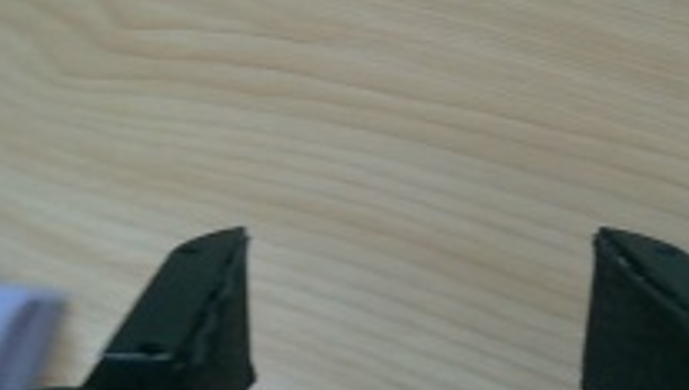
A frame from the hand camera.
nearer to lens (pixel (401, 78) / pixel (367, 358)): pixel (367, 358)
farthest of pixel (121, 65) and pixel (577, 241): pixel (121, 65)
depth diff pixel (377, 88) - pixel (620, 361): 11.0 cm
depth to pixel (490, 38): 20.8 cm
